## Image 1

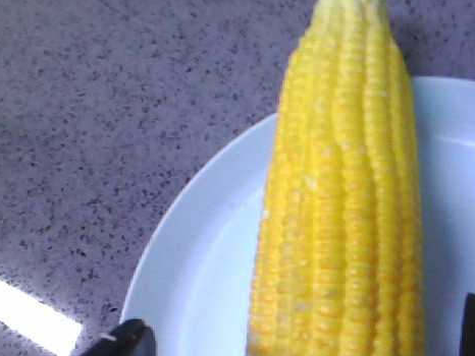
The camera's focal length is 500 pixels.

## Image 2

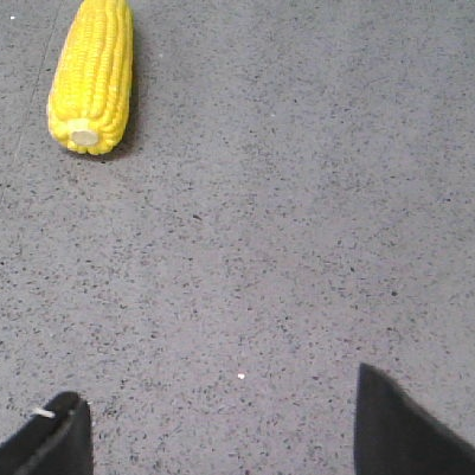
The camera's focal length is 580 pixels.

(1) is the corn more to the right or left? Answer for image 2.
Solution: Left.
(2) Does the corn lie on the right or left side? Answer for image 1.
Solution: Right.
